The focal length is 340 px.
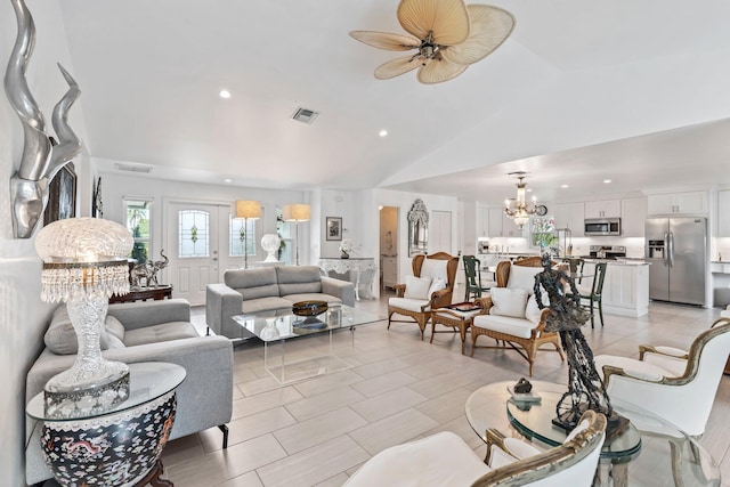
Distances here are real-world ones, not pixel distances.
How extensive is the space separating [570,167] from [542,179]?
3.26ft

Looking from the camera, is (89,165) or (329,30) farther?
(89,165)

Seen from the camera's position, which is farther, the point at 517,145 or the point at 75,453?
the point at 517,145

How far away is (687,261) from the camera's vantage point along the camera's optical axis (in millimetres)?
6621

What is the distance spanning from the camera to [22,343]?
1.68 meters

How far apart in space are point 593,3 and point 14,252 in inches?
158

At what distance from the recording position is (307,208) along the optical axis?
6164 mm

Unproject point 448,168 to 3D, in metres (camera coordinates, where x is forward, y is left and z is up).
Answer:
(5.59, -1.39, 1.25)

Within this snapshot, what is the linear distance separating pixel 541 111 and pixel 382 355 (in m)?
3.60

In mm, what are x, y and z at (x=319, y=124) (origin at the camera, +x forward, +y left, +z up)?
(4613, 617, 1624)

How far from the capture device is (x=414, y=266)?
5.27 m

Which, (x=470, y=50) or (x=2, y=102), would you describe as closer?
(x=2, y=102)

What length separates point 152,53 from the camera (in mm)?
3041

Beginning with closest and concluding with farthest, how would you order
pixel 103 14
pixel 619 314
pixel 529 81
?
pixel 103 14, pixel 529 81, pixel 619 314

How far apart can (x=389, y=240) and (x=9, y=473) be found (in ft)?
26.1

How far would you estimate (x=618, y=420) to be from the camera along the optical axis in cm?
152

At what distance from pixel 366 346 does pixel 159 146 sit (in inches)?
152

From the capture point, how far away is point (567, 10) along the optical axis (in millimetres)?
2756

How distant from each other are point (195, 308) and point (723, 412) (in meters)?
7.02

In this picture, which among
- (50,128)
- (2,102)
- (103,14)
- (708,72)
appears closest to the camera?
(2,102)

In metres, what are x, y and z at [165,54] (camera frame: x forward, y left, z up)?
(3.07, 1.82, 1.73)

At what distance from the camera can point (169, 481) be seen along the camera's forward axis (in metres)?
1.78

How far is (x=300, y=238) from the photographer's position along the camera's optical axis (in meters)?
7.85
